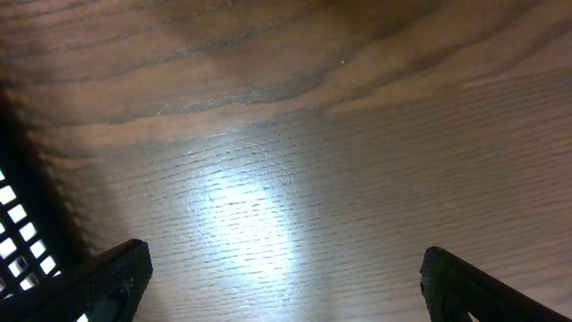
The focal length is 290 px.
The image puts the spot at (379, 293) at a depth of 21.5 cm.
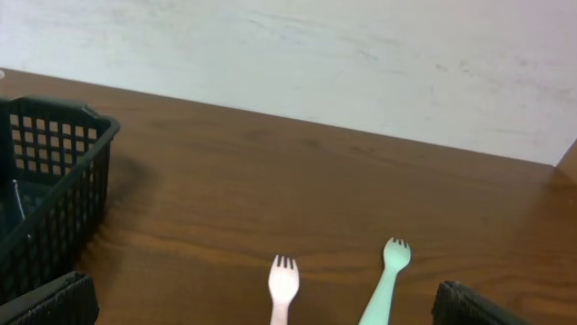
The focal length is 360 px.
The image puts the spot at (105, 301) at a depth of 25.3 cm.
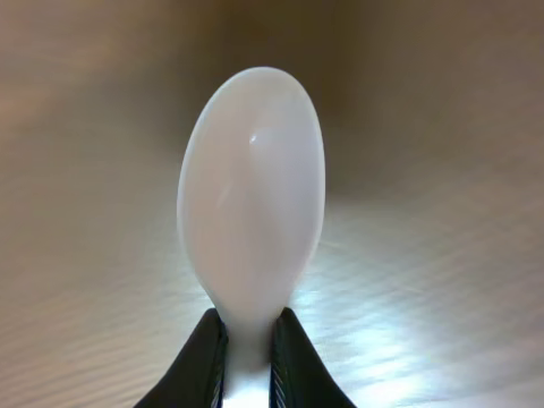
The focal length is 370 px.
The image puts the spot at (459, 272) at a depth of 13.7 cm.
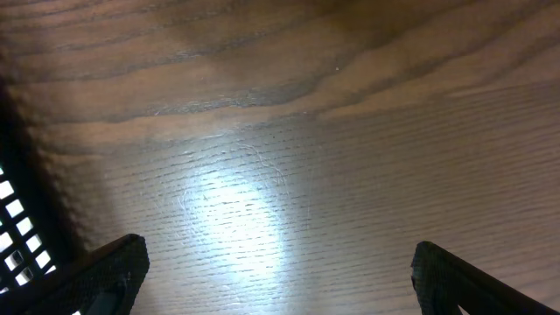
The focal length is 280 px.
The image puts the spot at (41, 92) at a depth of 16.8 cm.
